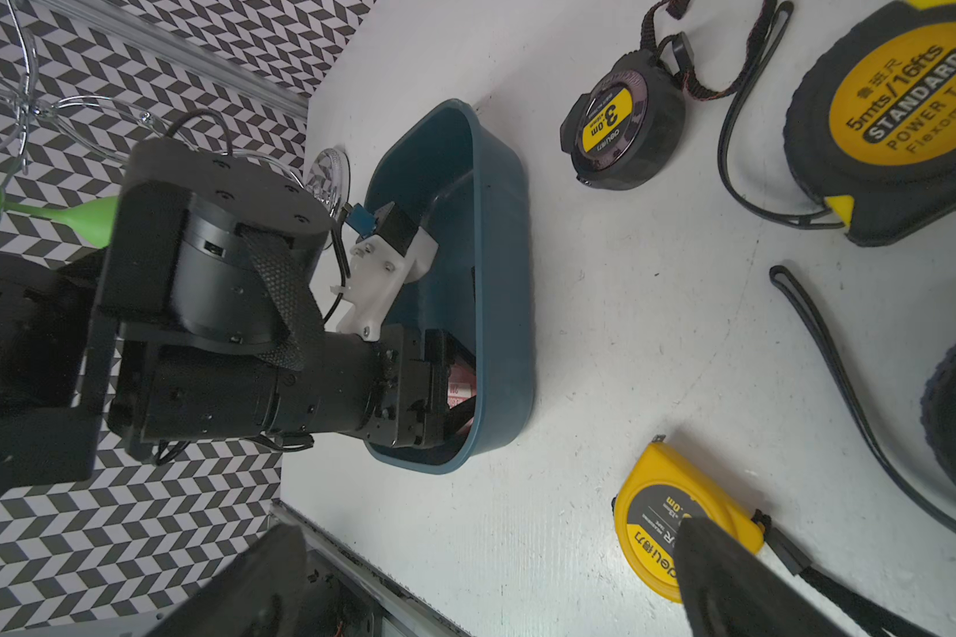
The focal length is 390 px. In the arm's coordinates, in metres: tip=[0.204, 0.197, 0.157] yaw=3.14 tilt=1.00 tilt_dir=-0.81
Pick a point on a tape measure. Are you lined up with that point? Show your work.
Tape measure: pixel (887, 119)
Going straight down, the gripper lands at: (662, 465)
Offset right in the image: about 0.087 m
Offset up in the image: about 0.116 m
Image right, in the arm's axes = (cos(yaw), sin(yaw)) = (cos(3.14), sin(3.14)) = (-1.000, 0.002)
Image up, in the arm's axes = (-sin(yaw), cos(yaw)) = (-0.002, -1.000)
Move = offset right * image right + offset up * image up = 0.087 * (-1.000, 0.002) + 0.116 * (-0.002, -1.000) = (-0.087, -0.116) m
Goal = tip + move = (0.204, 0.197) + (-0.087, -0.116) = (0.117, 0.081) m
Length of the move = sqrt((-0.087)^2 + (-0.116)^2) = 0.145 m
Lined up (within 0.02 m)? 0.145 >= 0.02, so no
